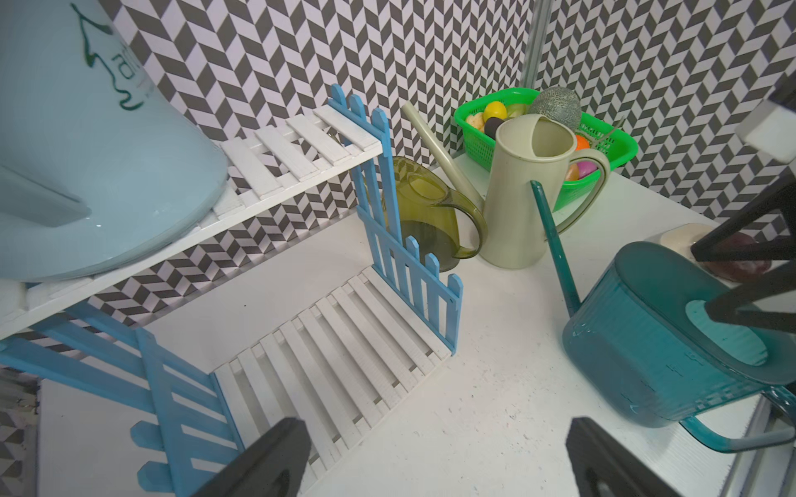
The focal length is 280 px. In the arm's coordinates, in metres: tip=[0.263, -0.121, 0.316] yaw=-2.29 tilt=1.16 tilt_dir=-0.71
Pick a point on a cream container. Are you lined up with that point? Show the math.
Cream container: at (521, 193)
Going straight down, the gripper lands at: (425, 481)
Error right in the picture ≈ 0.159 m
Error up in the picture ≈ 0.319 m
Picture right, in the arm's axes = (cos(yaw), sin(yaw)) = (cos(-2.29), sin(-2.29)) = (-0.659, -0.752)
Picture up, in the arm's axes = (-sin(yaw), cos(yaw)) = (0.752, -0.659)
Move = error right × picture right + error up × picture up = 0.159 × (-0.659, -0.752) + 0.319 × (0.752, -0.659) = (0.135, -0.330) m
Goal = tip + move = (0.263, -0.121) + (0.135, -0.330) = (0.398, -0.451) m
Distance to move = √(0.135² + (-0.330)²) = 0.357 m
Lined up (within 0.02 m)? 0.357 ≥ 0.02, so no
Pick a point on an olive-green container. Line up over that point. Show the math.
Olive-green container: at (426, 215)
Going straight down, the gripper lands at: (425, 481)
Error right in the picture ≈ 0.017 m
Error up in the picture ≈ 0.345 m
Picture right, in the arm's axes = (cos(yaw), sin(yaw)) = (cos(-2.29), sin(-2.29)) = (-0.659, -0.752)
Picture up, in the arm's axes = (-sin(yaw), cos(yaw)) = (0.752, -0.659)
Move = error right × picture right + error up × picture up = 0.017 × (-0.659, -0.752) + 0.345 × (0.752, -0.659) = (0.248, -0.240) m
Goal = tip + move = (0.263, -0.121) + (0.248, -0.240) = (0.511, -0.361) m
Distance to move = √(0.248² + (-0.240)²) = 0.345 m
Lined up already (within 0.02 m)? 0.345 ≥ 0.02, so no
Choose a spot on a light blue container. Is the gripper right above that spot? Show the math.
Light blue container: at (86, 172)
Going straight down, the gripper lands at: (425, 481)
Error right in the picture ≈ -0.166 m
Error up in the picture ≈ 0.102 m
Picture right, in the arm's axes = (cos(yaw), sin(yaw)) = (cos(-2.29), sin(-2.29)) = (-0.659, -0.752)
Picture up, in the arm's axes = (-sin(yaw), cos(yaw)) = (0.752, -0.659)
Move = error right × picture right + error up × picture up = -0.166 × (-0.659, -0.752) + 0.102 × (0.752, -0.659) = (0.186, 0.058) m
Goal = tip + move = (0.263, -0.121) + (0.186, 0.058) = (0.449, -0.063) m
Distance to move = √(0.186² + 0.058²) = 0.195 m
Lined up (within 0.02 m)? 0.195 ≥ 0.02, so no
